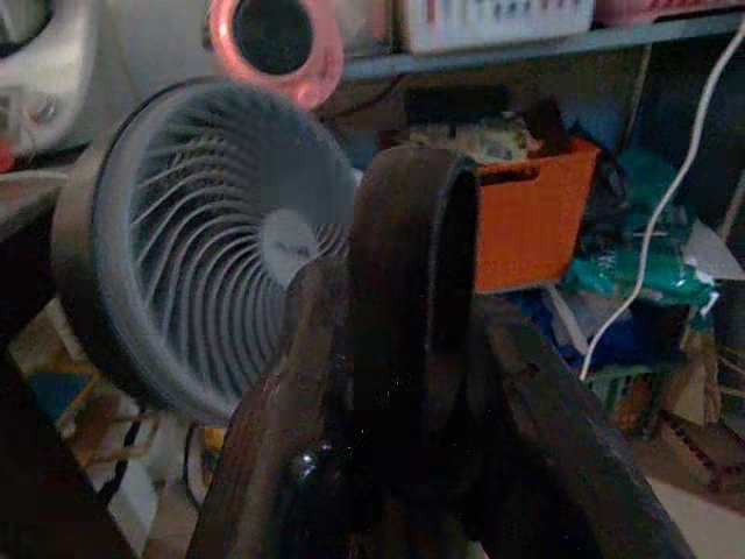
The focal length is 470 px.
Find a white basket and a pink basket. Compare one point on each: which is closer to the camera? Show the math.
White basket: pixel (435, 26), depth ≈ 51.3 cm
Pink basket: pixel (630, 16), depth ≈ 57.6 cm
Comparison: 51.3 < 57.6
Closer: white basket
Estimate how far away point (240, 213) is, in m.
0.300
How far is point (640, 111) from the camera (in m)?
0.927
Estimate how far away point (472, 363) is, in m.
0.070
